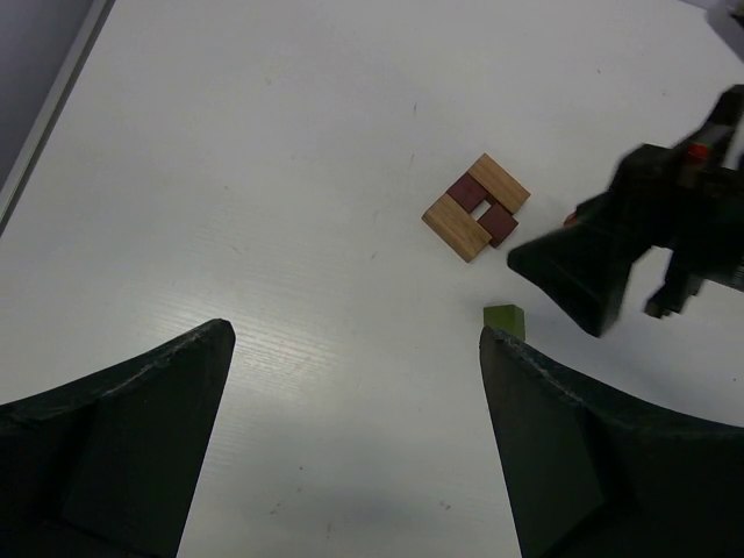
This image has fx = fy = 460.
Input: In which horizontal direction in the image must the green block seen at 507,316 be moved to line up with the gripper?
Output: left
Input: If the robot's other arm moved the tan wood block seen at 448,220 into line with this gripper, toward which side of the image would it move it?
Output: left
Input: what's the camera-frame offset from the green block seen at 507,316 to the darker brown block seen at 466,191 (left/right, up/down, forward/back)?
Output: left by 0.031 meters, up by 0.113 meters, forward by 0.022 meters
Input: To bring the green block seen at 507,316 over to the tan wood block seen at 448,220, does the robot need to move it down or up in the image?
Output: up
